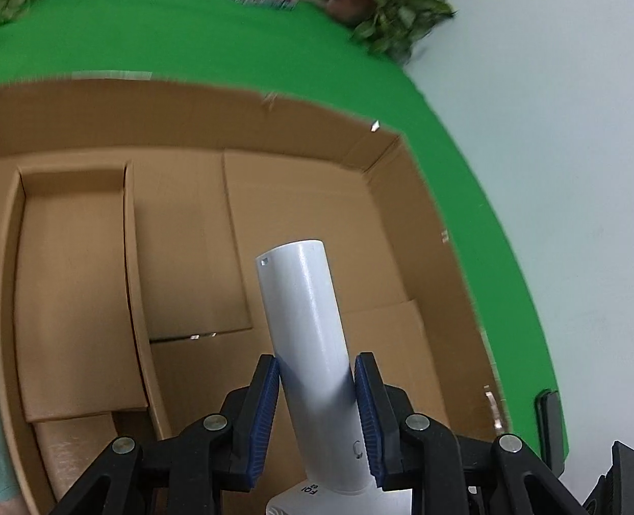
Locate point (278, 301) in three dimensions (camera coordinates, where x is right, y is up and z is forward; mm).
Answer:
(-14, -16, 116)

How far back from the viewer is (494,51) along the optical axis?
550mm

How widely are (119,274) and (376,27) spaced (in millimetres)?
842

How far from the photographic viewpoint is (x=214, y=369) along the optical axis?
0.194 meters

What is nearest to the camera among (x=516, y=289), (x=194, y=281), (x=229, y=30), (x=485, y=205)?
(x=194, y=281)

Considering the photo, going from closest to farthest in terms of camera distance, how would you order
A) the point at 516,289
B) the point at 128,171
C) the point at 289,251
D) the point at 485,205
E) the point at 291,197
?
the point at 289,251
the point at 128,171
the point at 291,197
the point at 516,289
the point at 485,205

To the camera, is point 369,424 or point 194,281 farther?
point 194,281

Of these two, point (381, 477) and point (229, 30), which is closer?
point (381, 477)

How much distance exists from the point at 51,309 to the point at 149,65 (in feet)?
1.112

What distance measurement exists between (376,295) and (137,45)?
455 mm

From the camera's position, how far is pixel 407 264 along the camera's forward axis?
0.323 meters

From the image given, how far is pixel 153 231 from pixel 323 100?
0.344m

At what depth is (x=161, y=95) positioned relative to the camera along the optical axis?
19.6 centimetres

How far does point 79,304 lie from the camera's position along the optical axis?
0.129 meters

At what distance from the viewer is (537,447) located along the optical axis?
353 millimetres

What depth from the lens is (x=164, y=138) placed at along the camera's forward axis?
0.234 meters

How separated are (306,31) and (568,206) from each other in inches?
26.37

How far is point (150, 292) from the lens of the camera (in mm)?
194

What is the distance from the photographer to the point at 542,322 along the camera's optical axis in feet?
1.736

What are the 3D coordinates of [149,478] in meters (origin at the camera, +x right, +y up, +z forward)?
(-0.046, -0.058, 0.060)

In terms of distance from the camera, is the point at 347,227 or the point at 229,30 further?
the point at 229,30

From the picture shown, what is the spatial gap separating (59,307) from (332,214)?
0.253 m

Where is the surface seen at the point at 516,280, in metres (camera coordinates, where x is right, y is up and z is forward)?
(0.395, -0.039, 0.531)
